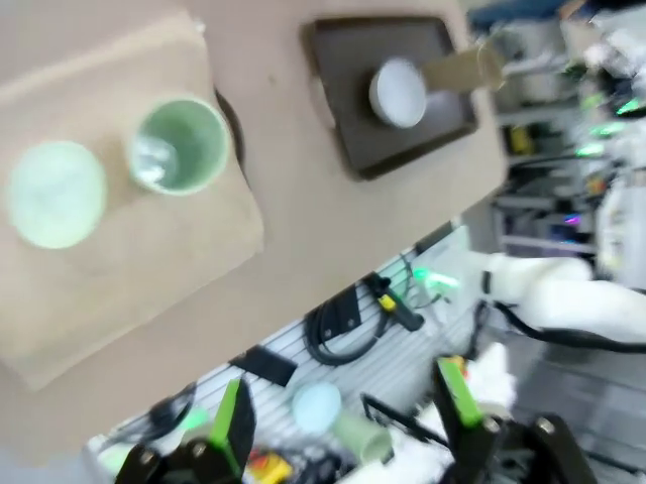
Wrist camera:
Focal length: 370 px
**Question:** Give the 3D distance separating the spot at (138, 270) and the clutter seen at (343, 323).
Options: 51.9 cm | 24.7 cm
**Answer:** 51.9 cm

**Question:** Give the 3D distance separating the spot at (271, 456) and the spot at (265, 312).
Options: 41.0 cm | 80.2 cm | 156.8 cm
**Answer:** 41.0 cm

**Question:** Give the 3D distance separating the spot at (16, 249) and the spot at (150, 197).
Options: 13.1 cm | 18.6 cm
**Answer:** 18.6 cm

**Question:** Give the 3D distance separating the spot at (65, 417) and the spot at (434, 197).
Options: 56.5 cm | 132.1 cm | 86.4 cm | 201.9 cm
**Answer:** 86.4 cm

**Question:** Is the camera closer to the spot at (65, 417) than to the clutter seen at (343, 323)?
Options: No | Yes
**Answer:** Yes

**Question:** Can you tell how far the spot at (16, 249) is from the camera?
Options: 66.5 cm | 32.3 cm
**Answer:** 32.3 cm

